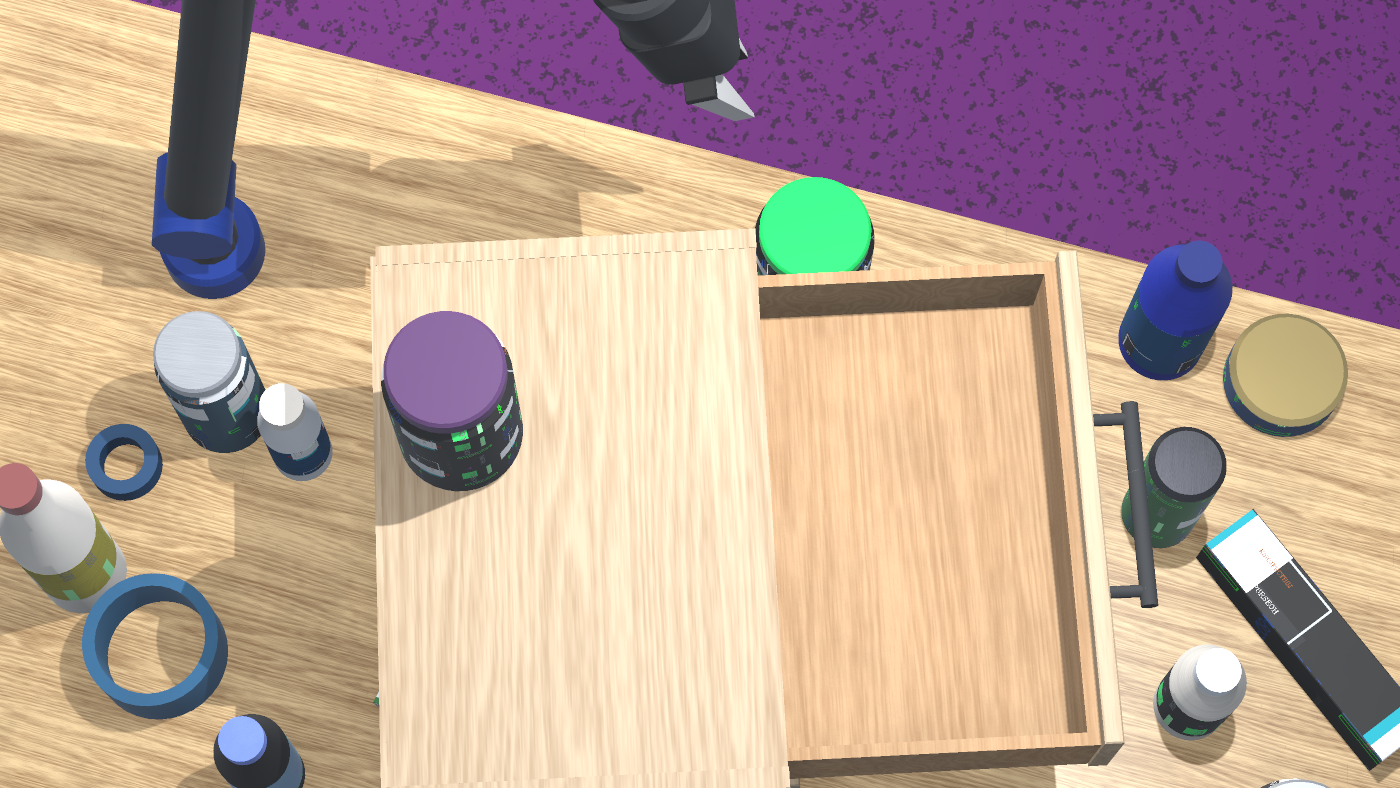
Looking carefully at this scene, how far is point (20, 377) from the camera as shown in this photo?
2.111 meters

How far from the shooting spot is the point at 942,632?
185.0 cm

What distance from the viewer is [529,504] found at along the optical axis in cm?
177.9

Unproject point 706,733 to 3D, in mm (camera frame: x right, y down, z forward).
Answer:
(4, 203, 1738)

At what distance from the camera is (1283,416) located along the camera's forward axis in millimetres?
2071

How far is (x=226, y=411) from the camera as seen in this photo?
2003mm

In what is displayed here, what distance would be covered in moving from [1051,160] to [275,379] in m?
1.160

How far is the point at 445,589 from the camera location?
69.40 inches

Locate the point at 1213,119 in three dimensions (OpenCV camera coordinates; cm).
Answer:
(53.7, -28.7, 304.1)

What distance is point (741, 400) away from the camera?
1.799 m

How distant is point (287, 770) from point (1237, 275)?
138.2cm

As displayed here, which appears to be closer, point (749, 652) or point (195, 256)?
point (749, 652)

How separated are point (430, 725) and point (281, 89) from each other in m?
0.632

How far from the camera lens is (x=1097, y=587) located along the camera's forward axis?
178.1cm

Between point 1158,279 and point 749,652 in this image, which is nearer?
point 749,652

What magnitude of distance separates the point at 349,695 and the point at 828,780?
34.1cm

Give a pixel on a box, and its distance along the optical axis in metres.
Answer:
(1307, 636), 2.019 metres

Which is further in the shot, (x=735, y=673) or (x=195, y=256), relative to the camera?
(x=195, y=256)
